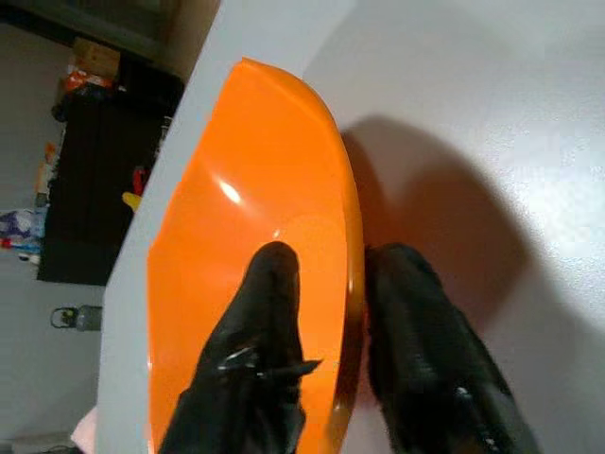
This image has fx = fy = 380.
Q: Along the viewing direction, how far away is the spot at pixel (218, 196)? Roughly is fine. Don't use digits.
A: nine inches
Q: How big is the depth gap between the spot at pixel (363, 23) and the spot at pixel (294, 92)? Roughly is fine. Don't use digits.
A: two inches
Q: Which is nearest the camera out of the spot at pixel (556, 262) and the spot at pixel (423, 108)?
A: the spot at pixel (556, 262)
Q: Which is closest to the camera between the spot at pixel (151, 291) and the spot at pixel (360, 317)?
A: the spot at pixel (360, 317)
